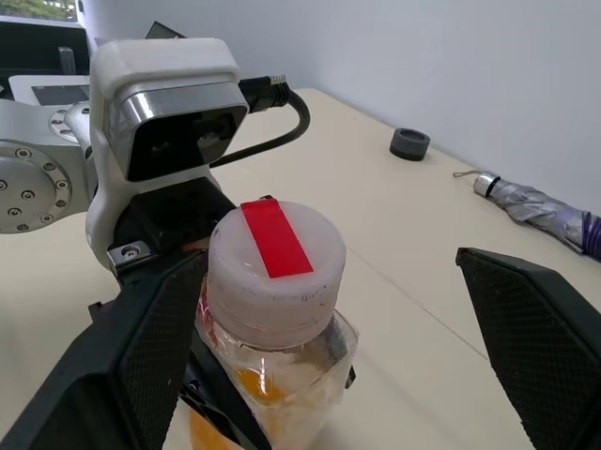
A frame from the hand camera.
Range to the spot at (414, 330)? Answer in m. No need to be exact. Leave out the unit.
0.33
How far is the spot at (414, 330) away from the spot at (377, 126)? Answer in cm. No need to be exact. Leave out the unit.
55
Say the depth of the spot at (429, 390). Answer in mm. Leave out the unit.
276
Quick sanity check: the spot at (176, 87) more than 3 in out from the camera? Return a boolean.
true
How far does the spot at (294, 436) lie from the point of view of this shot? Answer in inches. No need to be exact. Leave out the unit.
5
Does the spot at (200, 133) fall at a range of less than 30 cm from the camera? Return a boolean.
true
